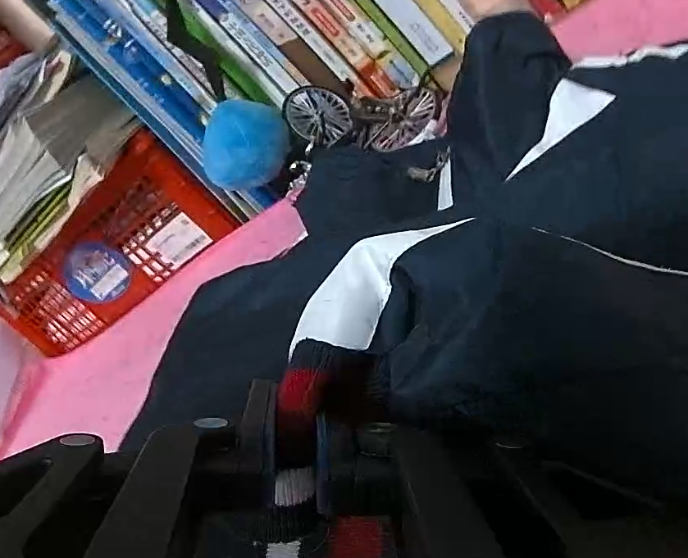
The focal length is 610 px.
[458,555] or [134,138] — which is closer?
[458,555]

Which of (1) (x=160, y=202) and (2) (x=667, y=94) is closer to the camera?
(2) (x=667, y=94)

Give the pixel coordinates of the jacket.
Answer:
(655,312)

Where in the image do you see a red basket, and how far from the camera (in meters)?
[114,263], 0.628 meters

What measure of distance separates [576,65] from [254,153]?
0.27m

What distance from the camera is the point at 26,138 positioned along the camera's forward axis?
0.47m

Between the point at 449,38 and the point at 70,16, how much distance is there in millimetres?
340

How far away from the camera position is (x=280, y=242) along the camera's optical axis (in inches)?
18.89

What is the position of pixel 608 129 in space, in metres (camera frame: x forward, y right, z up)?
(0.234, 0.111, 0.061)

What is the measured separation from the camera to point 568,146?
0.816ft

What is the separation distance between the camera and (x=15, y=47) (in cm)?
56.8

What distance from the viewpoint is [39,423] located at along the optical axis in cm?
59.9

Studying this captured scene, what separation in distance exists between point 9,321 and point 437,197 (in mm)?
615

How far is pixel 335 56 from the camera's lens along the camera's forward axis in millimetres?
514

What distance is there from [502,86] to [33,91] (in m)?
0.42

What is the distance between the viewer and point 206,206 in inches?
22.27

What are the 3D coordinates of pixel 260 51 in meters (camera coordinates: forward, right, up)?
(0.514, -0.072, 0.201)

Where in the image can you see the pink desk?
(89, 386)

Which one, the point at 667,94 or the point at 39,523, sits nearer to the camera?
the point at 39,523

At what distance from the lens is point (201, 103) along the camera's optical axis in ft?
1.71
